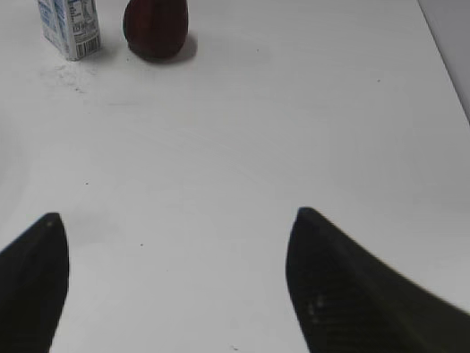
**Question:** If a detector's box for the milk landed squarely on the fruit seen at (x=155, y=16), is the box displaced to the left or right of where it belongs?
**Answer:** right

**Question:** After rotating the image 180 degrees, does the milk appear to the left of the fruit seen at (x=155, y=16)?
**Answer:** no

